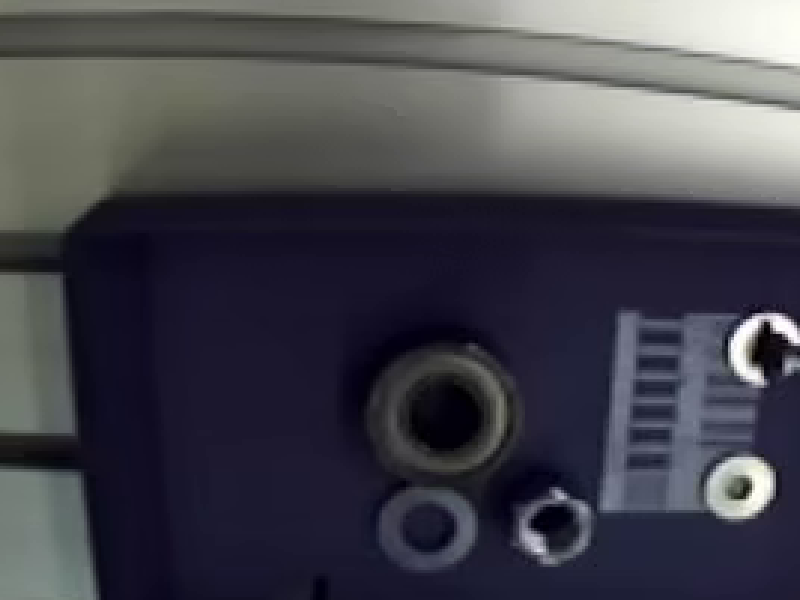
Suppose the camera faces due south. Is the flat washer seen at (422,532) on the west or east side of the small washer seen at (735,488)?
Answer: east
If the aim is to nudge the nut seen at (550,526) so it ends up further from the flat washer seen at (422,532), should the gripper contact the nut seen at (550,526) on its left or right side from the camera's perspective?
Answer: left
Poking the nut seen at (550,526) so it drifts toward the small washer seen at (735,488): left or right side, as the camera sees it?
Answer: left
